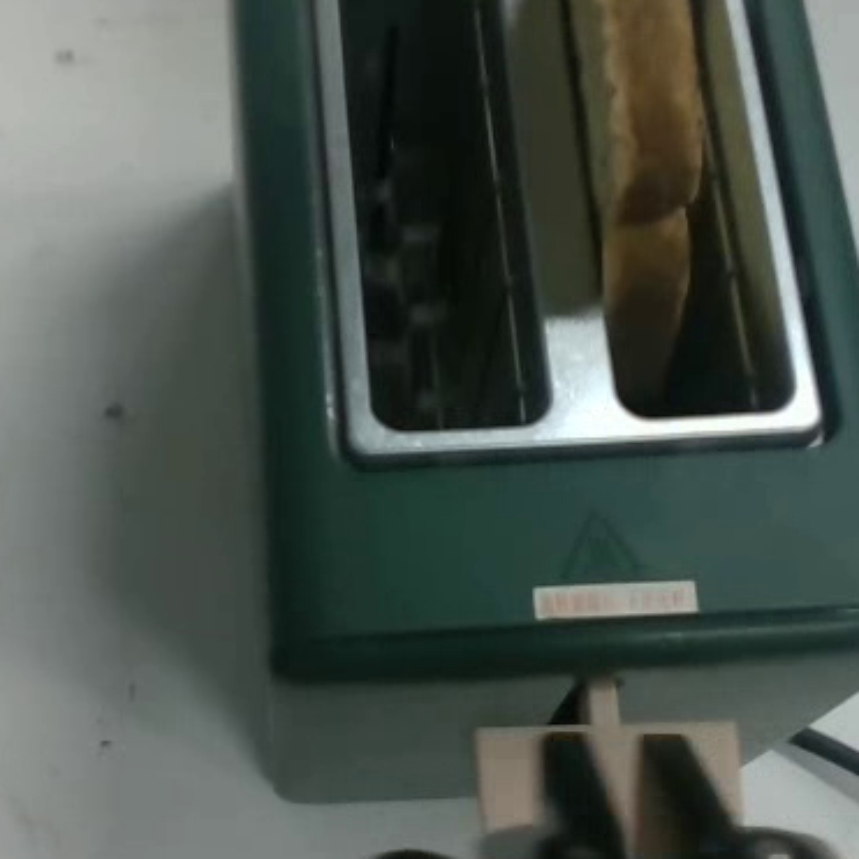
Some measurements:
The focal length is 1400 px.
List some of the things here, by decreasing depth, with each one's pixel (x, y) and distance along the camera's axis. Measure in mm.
- bread slice: [644, 265], 283 mm
- bread slice: [642, 109], 266 mm

